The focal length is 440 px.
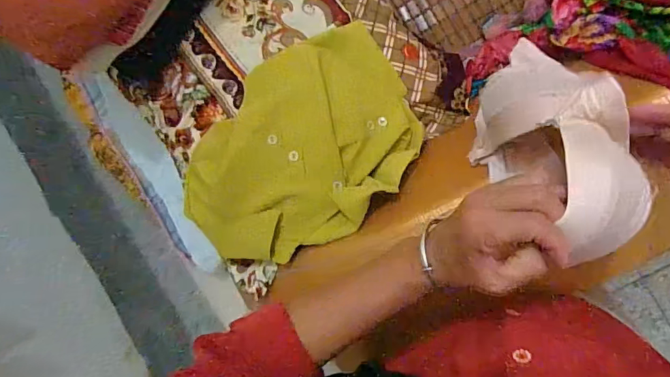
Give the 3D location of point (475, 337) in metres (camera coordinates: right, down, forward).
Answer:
(0.104, 0.109, 0.316)

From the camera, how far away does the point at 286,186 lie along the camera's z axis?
545mm

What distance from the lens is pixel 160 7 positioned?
1.939 feet

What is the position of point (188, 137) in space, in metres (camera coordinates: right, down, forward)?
(-0.197, -0.071, 0.630)

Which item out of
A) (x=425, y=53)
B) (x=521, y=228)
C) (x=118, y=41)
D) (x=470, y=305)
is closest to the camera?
(x=521, y=228)

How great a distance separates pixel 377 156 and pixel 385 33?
0.656 ft

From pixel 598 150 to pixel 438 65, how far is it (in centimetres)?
36.8

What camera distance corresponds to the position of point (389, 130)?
565 millimetres

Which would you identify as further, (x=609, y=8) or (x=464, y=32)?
(x=464, y=32)

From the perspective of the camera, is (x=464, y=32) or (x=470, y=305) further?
(x=464, y=32)

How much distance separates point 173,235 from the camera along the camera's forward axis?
0.76 metres

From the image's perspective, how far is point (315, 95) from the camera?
1.759 ft

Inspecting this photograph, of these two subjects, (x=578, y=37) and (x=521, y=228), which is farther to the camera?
(x=578, y=37)

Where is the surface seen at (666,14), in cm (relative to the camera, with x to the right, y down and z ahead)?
(38.0, -20.0, 45.5)

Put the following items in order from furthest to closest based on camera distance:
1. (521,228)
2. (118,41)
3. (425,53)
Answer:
1. (425,53)
2. (118,41)
3. (521,228)

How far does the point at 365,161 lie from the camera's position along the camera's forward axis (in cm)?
55.7

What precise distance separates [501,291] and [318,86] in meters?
0.34

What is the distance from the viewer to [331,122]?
21.11 inches

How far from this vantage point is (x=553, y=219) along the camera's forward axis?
274 millimetres

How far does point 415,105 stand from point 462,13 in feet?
0.68

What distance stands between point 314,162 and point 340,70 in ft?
0.41

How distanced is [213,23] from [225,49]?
3.8cm

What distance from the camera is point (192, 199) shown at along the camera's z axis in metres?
0.59
